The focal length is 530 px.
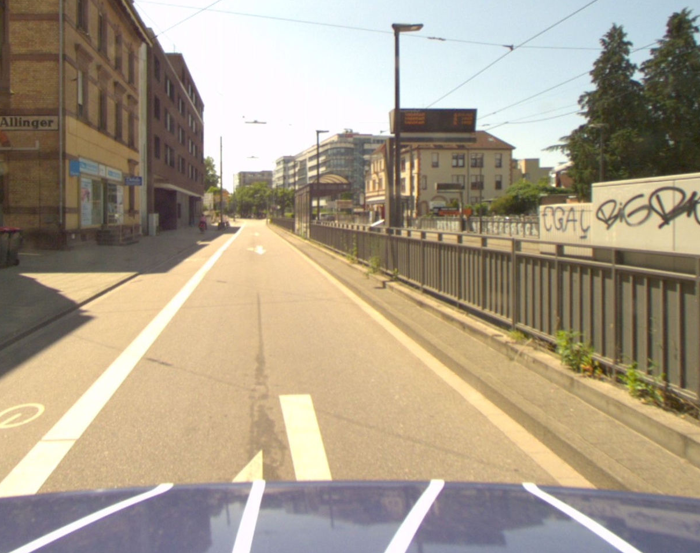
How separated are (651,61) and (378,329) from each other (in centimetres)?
4766

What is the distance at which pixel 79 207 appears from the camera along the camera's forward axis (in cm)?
1983

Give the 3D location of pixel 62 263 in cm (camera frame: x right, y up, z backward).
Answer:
(-917, 36, -1544)

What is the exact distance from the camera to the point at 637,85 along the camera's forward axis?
4341cm

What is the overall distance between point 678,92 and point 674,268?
47.3 meters

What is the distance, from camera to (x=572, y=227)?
15.1ft

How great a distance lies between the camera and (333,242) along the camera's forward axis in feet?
55.6

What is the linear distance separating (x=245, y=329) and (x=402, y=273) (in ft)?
10.2

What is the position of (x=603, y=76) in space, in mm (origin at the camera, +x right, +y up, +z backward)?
(19175, 15834, -43802)

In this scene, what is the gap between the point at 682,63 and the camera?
4309cm

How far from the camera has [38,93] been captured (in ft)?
58.1

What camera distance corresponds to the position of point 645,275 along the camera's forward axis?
150 inches

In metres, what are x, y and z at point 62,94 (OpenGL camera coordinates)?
(-10.99, 6.86, -17.84)

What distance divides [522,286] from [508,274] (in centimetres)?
34

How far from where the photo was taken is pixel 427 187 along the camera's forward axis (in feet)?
268

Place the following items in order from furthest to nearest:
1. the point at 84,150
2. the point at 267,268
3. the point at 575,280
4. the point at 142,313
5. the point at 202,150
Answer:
the point at 202,150, the point at 84,150, the point at 267,268, the point at 142,313, the point at 575,280

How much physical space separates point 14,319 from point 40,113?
555 inches

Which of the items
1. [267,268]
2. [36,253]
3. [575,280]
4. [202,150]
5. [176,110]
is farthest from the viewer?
[202,150]

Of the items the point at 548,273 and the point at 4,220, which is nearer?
the point at 548,273

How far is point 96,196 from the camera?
23669 millimetres

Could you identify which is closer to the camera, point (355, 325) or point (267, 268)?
point (355, 325)

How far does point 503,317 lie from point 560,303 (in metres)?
1.11
